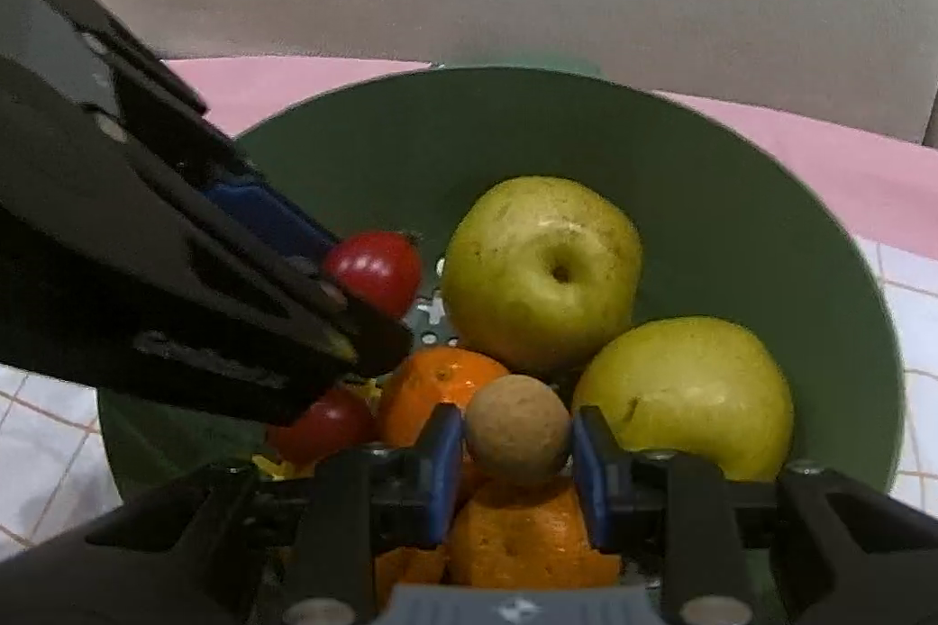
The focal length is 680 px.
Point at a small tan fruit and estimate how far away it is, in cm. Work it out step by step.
Location: (517, 428)
Opposite edges: (494, 382), (544, 483)
Size in pixels = sqrt((544 - 494)**2 + (483 - 382)**2) = 113 px
Physical size ~ 2.4 cm
Depth = focal length * physical size / size in pixels = 680 * 2.4 / 113 = 14.4 cm
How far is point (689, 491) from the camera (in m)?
0.087
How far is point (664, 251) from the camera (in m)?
0.235
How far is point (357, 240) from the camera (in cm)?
18.5
